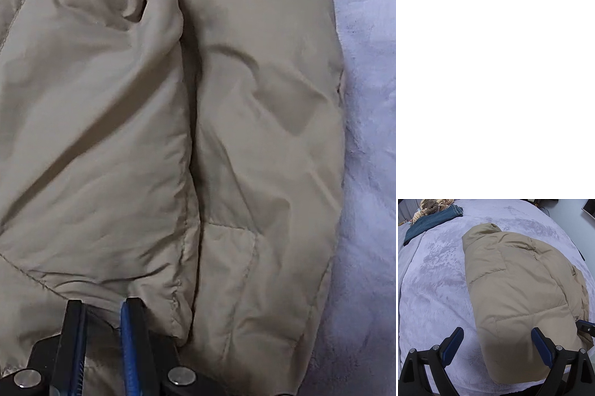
Depth of the point at x=319, y=106 from the viewer (centimeters)? Return JSON.
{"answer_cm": 11.6}
how far is the point at x=220, y=73 from the point at x=17, y=198 in real life
Give it in centimeters. Return JSON.
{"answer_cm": 9.2}
Please report the distance between the lens and the point at x=361, y=211. Give it in centimeters. Return JSON.
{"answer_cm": 16.9}
